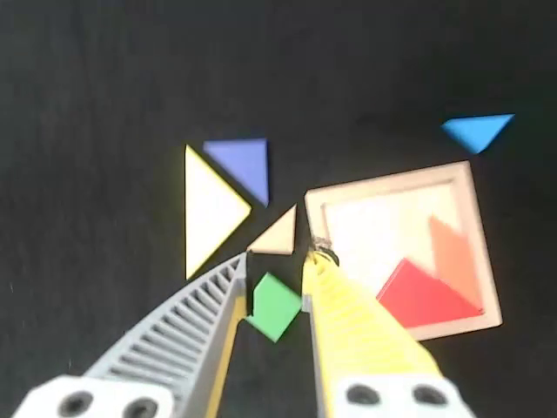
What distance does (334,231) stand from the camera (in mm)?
296

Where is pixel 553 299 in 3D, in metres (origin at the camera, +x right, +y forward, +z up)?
(0.205, 0.286, -0.069)

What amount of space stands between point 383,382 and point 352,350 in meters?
0.015

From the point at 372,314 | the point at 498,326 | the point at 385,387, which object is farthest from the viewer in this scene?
the point at 498,326

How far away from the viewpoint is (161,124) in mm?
308

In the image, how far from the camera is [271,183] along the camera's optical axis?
30.2cm

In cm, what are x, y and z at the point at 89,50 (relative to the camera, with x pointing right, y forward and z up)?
(-14.2, 31.4, 12.1)

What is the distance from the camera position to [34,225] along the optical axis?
0.306 meters

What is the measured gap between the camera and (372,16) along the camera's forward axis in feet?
1.000

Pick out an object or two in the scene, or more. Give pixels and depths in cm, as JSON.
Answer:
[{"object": "yellow triangle", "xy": [210, 210], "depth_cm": 29.6}, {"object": "green square", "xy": [274, 306], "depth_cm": 29.0}, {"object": "red triangle", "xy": [422, 296], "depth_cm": 28.5}, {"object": "tan triangle", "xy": [278, 235], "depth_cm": 29.2}, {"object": "purple triangle", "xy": [241, 163], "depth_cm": 29.8}, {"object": "blue triangle", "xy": [476, 130], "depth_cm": 29.3}]

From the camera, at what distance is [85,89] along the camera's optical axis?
31.1 centimetres

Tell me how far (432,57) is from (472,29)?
0.036 metres

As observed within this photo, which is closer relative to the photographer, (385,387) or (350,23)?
(385,387)

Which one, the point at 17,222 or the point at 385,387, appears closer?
the point at 385,387

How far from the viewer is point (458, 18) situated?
299 mm

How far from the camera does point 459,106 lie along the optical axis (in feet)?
0.964

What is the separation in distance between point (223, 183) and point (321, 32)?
13.9cm

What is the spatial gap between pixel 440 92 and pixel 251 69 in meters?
0.144
